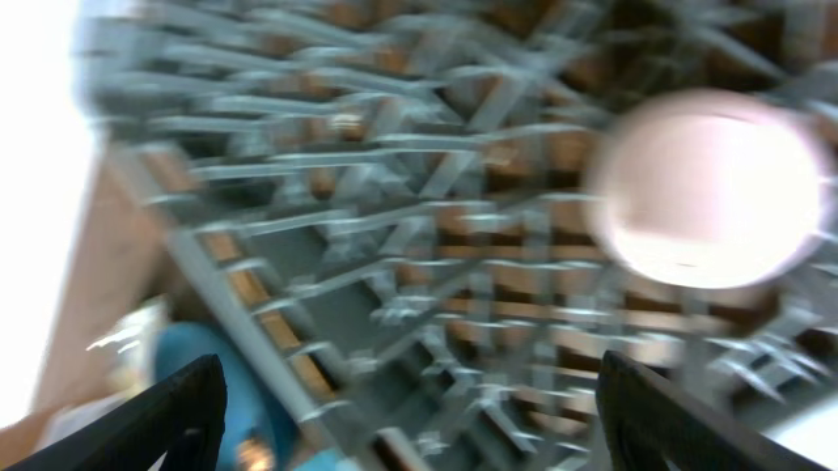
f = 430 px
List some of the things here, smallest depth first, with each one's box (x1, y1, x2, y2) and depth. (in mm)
- gray dish rack: [84, 0, 838, 470], 299 mm
- blue plastic object: [153, 323, 299, 471], 450 mm

